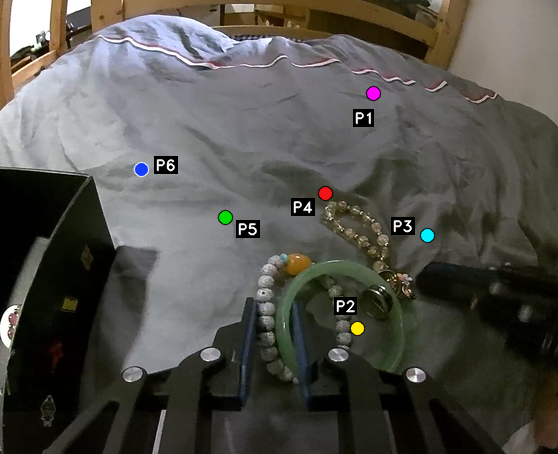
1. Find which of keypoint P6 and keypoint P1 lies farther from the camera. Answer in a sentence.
My answer is keypoint P1.
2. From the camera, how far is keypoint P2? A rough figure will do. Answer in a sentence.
I'd estimate 127 mm.
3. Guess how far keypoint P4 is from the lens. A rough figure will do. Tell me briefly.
182 mm.
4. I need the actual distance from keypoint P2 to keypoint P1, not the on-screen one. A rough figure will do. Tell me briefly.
About 306 mm.
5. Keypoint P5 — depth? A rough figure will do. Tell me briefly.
159 mm.
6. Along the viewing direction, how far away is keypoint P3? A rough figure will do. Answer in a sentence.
I'd say 169 mm.
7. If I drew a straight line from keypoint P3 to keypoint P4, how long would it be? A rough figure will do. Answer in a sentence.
I get 86 mm.
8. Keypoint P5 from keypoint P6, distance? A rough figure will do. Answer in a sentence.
The distance is about 78 mm.
